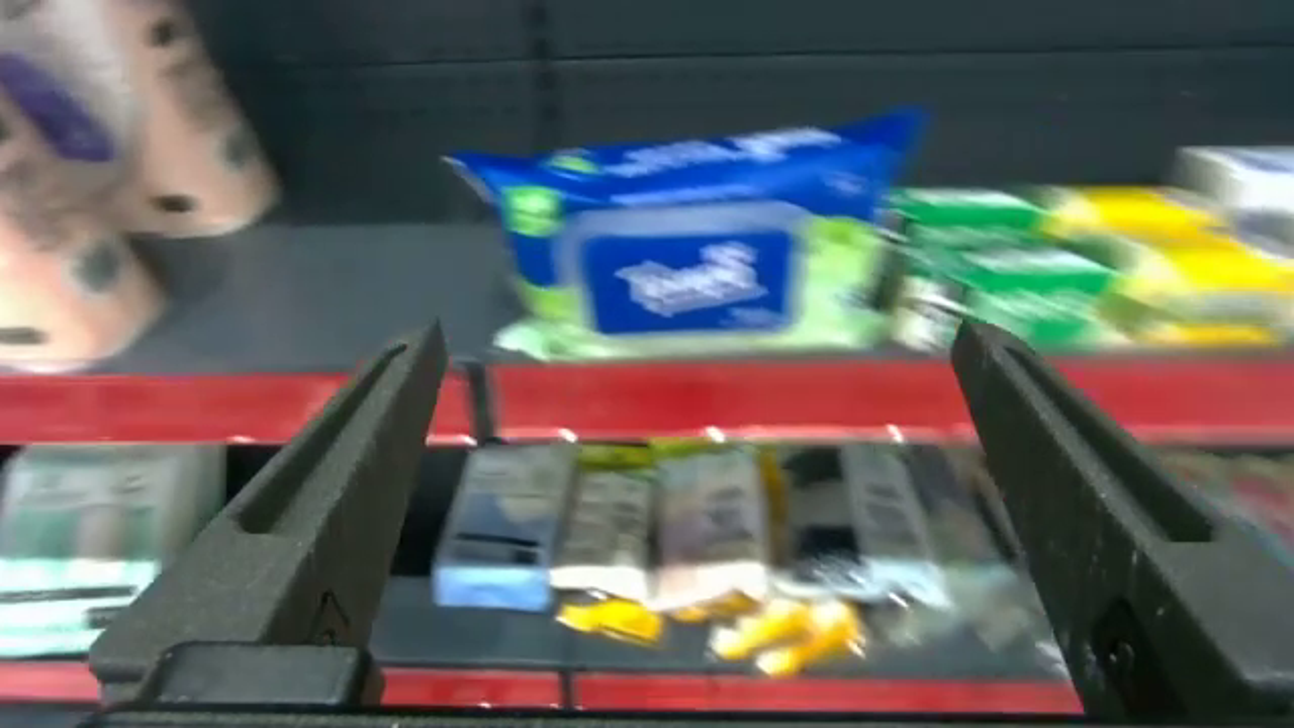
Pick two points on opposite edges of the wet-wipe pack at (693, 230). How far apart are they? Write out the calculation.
Real size ≈ 9.4 cm
Edge pixels: (685, 142), (704, 334)
Size in pixels = √((704 − 685)² + (334 − 142)²) = 193 px
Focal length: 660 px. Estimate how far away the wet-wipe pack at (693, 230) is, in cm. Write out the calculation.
Depth = focal length × real size ÷ size in pixels = 660 × 9.4 ÷ 193 = 32.1 cm
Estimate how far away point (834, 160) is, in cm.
28.6
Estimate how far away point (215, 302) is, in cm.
39.9
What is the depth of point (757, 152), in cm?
29.9
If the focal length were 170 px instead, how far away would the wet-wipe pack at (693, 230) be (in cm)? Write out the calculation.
Depth = focal length × real size ÷ size in pixels = 170 × 9.4 ÷ 193 = 8.3 cm
